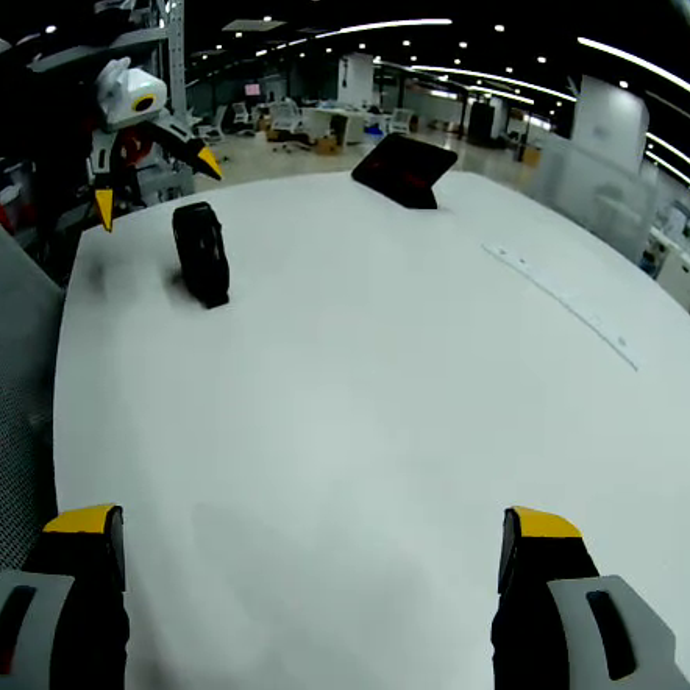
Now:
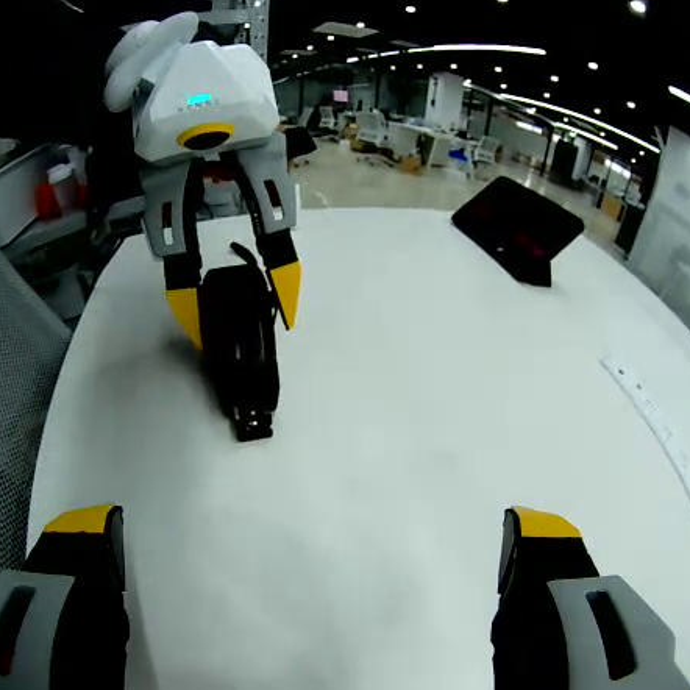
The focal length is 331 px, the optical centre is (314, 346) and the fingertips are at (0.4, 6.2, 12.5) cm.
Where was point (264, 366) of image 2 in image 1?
[219, 262]
